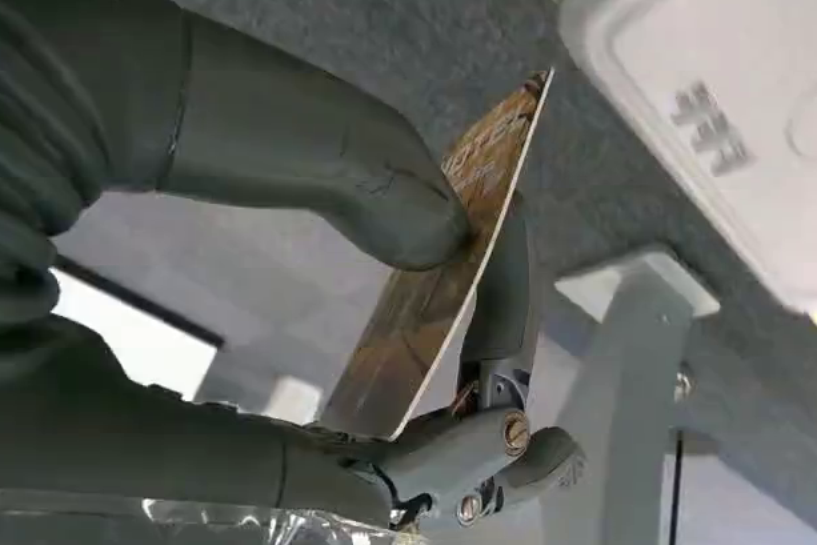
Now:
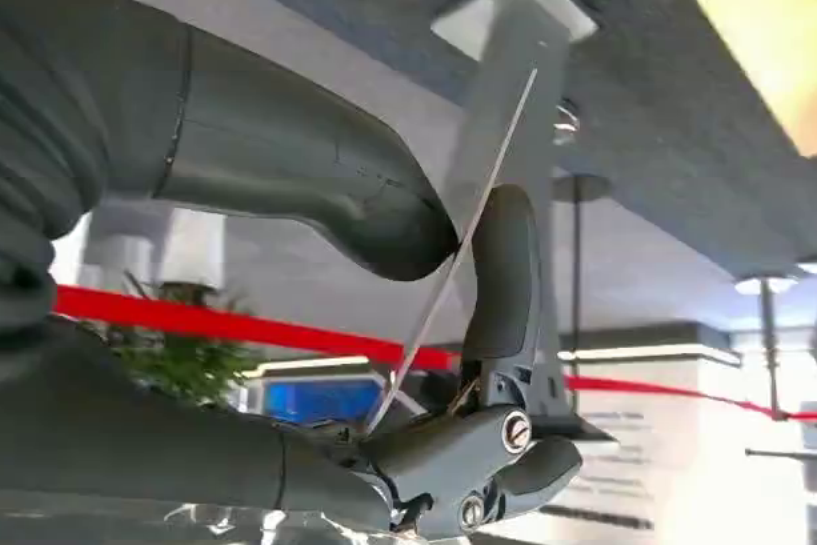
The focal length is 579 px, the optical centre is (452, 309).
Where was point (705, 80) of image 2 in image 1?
out of view
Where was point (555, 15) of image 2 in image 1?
[679, 292]
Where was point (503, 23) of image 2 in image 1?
[626, 292]
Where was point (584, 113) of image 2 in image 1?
[699, 377]
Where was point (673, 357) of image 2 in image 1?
out of view
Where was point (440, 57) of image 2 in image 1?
[558, 308]
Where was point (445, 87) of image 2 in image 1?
[558, 333]
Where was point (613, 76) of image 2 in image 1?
[733, 349]
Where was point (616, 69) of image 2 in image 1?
[736, 344]
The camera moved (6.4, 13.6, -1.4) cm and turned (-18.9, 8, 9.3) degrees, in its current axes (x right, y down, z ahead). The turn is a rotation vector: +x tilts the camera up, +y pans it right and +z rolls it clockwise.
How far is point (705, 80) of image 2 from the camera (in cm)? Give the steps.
In image 1: out of view, so can't triangulate
Estimated depth: about 173.0 cm
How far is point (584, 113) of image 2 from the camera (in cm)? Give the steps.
In image 1: (699, 377)
Lens distortion: small
Without the rotation = (699, 377) rotated by (18.9, -8, -9.3) degrees = (605, 152)
Parallax in y = 152 - 113 = 39 px
Pixels from centre = 152 - 309 = -157 px
Depth = (focal length * move down - pixels from centre * move ahead) / parallax = (579 * 13.6 - (-157) * (-1.4)) / 39 = (7874.4 - 219.8) / 39 = 7654.6 / 39 = 196.3 cm
